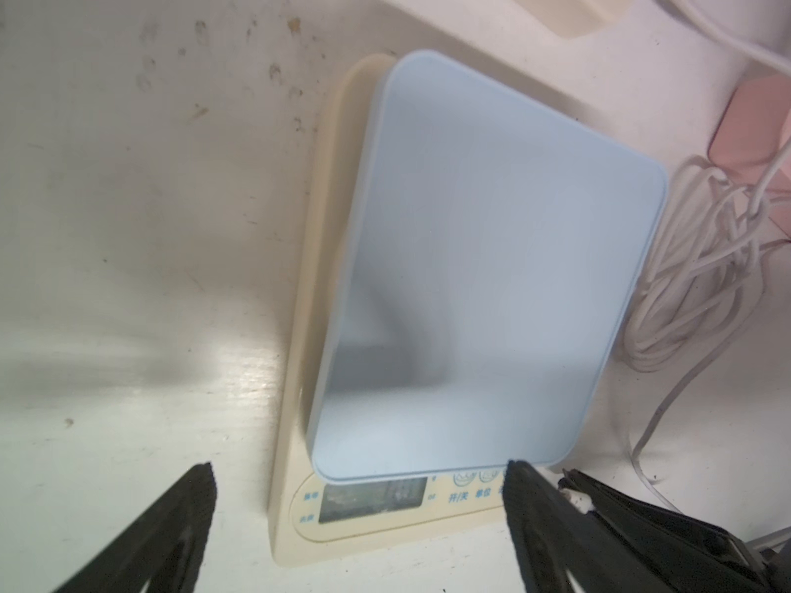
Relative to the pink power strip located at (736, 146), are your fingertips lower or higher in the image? Lower
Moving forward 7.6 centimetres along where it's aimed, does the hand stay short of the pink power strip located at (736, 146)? Yep
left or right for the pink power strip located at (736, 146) Right
